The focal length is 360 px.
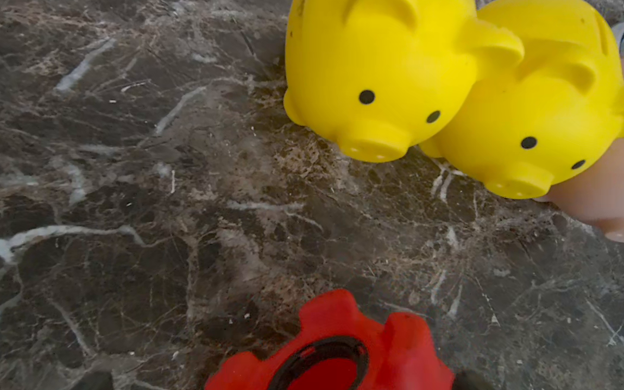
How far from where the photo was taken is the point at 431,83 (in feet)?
0.56

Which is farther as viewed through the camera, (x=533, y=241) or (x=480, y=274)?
(x=533, y=241)

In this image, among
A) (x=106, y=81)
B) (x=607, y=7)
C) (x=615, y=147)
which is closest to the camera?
(x=106, y=81)

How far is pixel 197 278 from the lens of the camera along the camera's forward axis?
0.630 ft

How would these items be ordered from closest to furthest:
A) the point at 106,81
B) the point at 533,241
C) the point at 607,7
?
the point at 106,81 < the point at 533,241 < the point at 607,7

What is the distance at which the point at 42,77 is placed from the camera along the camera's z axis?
0.18 meters

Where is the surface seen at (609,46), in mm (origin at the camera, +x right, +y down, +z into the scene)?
(158, -75, 209)

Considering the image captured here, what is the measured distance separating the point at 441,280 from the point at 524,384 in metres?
0.09

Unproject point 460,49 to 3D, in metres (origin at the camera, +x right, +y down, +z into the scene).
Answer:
(0.065, -0.061, 0.167)

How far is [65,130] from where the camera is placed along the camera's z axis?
18.1cm

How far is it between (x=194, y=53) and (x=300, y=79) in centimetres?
7.8

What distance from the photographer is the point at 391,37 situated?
0.16 meters

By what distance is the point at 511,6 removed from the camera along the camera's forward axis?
22.0cm

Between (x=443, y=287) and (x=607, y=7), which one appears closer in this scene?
(x=443, y=287)

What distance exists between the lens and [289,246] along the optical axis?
0.22 m

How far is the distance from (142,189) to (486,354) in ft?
0.79

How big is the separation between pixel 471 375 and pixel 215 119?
6.95 inches

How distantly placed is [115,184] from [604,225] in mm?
315

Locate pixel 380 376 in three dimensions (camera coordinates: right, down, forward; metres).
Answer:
(0.023, 0.057, 0.128)

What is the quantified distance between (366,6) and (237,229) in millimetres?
125

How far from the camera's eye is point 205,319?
18.9 centimetres

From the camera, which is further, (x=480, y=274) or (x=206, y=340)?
(x=480, y=274)

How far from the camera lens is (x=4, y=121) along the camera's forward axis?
0.17m
